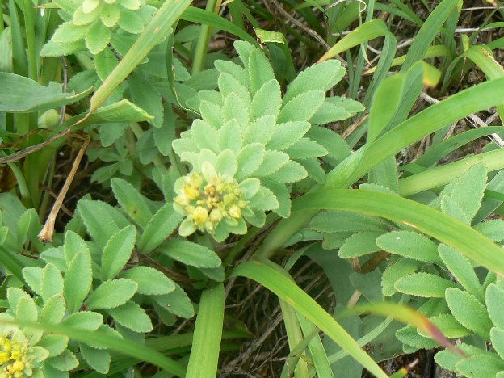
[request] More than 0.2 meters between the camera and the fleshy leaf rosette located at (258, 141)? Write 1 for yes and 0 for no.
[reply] 1
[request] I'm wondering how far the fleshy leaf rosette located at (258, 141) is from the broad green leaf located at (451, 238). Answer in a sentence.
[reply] As the crow flies, the broad green leaf located at (451, 238) to the fleshy leaf rosette located at (258, 141) is 0.071 meters.
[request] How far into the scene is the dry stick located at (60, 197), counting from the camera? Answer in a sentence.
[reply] Looking through the camera, the dry stick located at (60, 197) is about 0.331 meters away.
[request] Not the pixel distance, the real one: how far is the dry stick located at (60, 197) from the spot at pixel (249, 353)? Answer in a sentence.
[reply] From the dry stick located at (60, 197) to the spot at pixel (249, 353) it is 0.105 meters.
